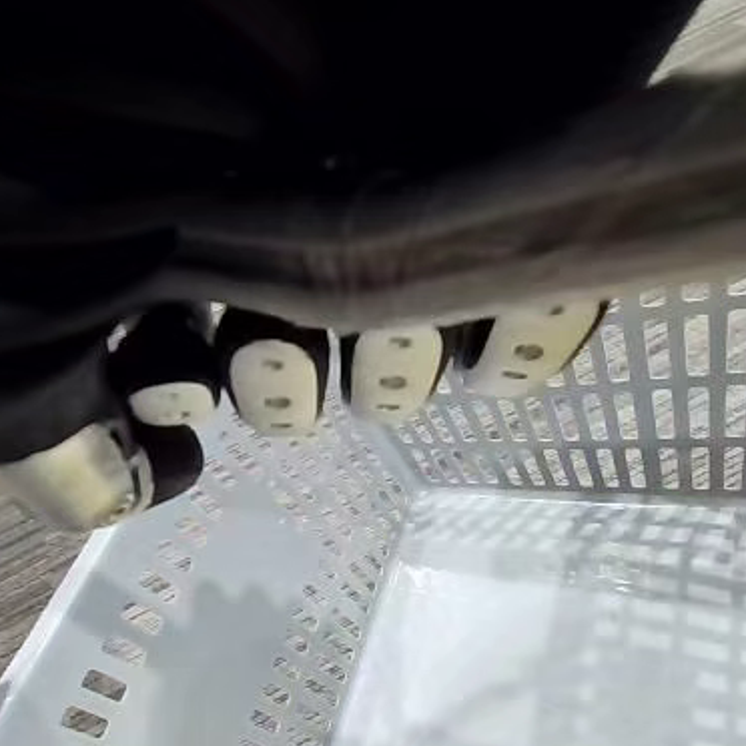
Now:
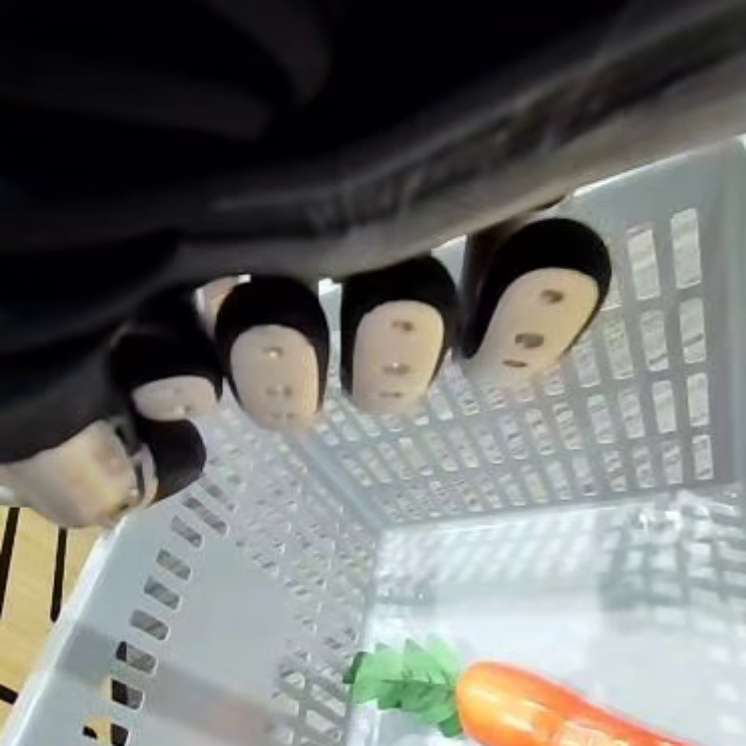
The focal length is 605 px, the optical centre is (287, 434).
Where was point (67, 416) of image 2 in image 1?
on the gripper
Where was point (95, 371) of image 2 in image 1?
on the gripper
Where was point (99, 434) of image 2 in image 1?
on the gripper
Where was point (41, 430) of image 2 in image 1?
on the gripper
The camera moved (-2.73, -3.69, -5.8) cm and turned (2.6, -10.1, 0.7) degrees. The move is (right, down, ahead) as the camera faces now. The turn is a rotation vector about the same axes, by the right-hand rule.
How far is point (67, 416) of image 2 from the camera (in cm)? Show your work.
Same point in image 1: it moves with the camera, so can't triangulate
Estimated depth ≈ 7.5 cm
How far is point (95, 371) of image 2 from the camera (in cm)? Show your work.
Same point in image 1: it moves with the camera, so can't triangulate
Estimated depth ≈ 7.4 cm
